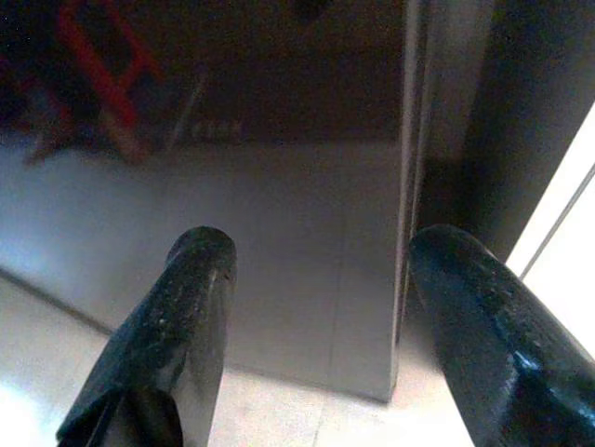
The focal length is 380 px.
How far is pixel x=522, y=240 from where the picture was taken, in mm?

Around 308 millimetres.

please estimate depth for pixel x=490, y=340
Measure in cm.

6.4 centimetres, roughly.

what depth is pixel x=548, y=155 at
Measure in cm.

Pixel x=548, y=155 sits about 25.6 centimetres away.

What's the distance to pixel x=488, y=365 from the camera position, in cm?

The camera is 6.5 centimetres from pixel x=488, y=365.

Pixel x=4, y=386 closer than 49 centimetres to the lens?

No.

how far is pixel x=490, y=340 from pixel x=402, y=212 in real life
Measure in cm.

My estimate is 17.2 centimetres.

